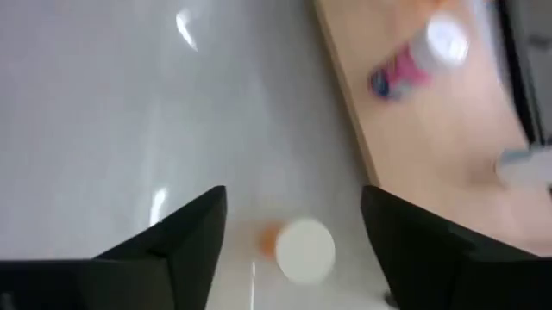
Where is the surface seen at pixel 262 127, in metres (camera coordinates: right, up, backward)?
(-0.012, 0.028, -0.289)

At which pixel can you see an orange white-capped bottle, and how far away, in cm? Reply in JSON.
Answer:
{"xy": [297, 246], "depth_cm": 20.0}

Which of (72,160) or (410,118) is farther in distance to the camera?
(410,118)

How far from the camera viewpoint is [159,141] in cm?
26.1

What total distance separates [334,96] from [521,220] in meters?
0.230

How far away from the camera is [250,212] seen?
0.871 ft

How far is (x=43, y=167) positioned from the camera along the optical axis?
233 millimetres

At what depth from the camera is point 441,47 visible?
0.670ft

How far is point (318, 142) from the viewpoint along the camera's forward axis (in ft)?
0.986

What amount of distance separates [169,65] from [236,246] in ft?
0.619

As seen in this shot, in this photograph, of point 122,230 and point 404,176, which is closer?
point 122,230

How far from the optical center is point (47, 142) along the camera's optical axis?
0.238m

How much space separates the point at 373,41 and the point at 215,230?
27.7cm

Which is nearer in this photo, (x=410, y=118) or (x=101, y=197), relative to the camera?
(x=101, y=197)

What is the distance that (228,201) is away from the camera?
263 millimetres

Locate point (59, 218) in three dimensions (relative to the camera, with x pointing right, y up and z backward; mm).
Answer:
(-175, -53, -227)

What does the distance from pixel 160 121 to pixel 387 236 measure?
0.773ft

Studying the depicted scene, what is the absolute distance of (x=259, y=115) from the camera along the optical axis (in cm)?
29.2
